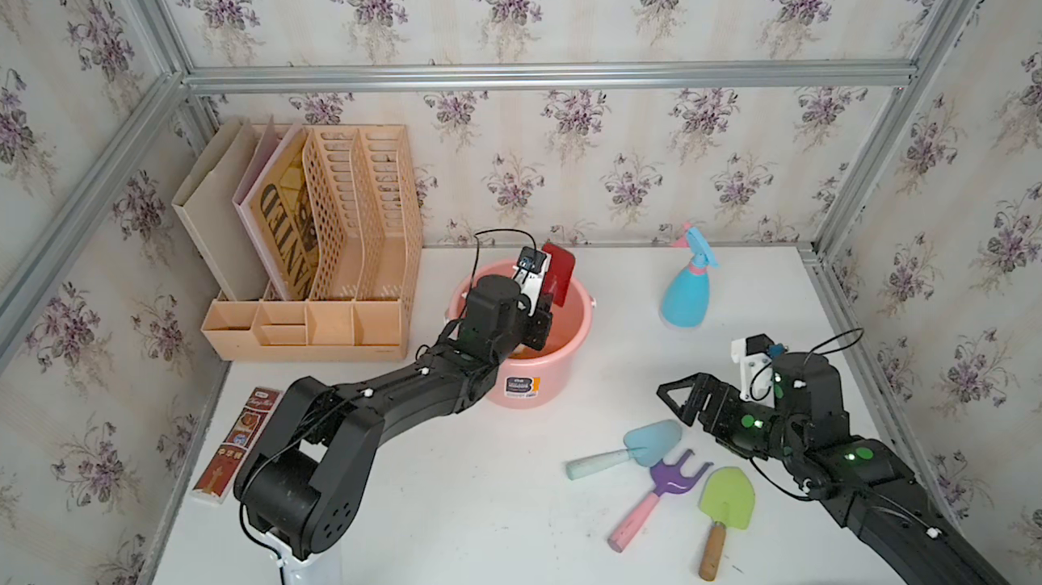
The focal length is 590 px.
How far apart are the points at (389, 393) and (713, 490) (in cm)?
57.3
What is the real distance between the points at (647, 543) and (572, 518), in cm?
11.3
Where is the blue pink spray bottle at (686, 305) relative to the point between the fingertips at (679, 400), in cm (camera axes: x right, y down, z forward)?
8.8, -13.0, 28.9
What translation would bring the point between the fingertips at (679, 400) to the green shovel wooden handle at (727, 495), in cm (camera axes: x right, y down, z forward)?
9.2, 15.5, 7.8
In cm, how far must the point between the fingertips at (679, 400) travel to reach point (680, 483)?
16.1
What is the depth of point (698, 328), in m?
1.100
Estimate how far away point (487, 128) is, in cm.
108.0
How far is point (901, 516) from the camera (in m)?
0.519
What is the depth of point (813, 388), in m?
0.601
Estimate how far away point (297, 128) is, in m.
1.004
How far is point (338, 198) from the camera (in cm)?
116.0
